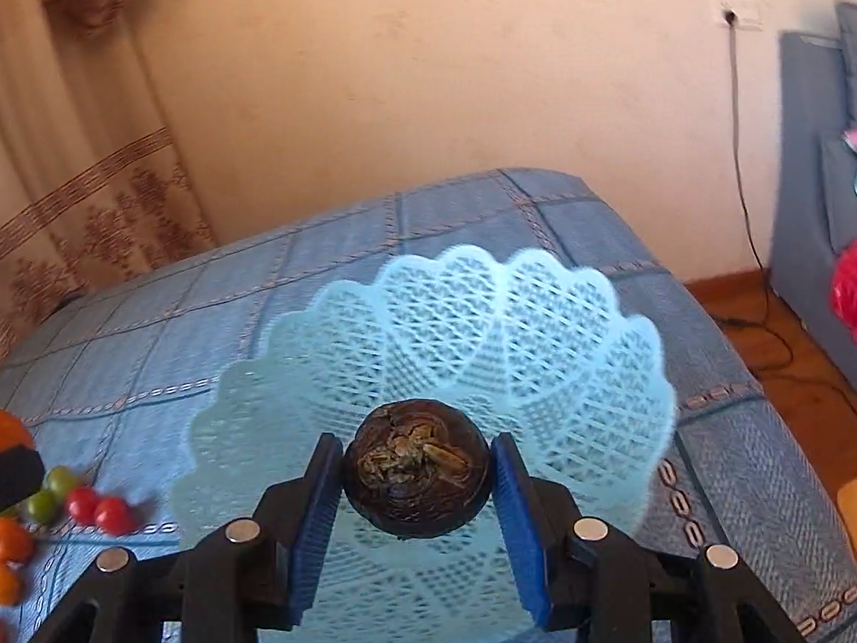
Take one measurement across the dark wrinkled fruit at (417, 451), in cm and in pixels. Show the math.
Real span ≈ 3.7 cm
Edges: (417, 399), (417, 537)
Apparent span = 537 − 399 = 138 px
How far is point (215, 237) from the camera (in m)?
1.179
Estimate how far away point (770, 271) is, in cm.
117.3
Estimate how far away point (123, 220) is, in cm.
74.1
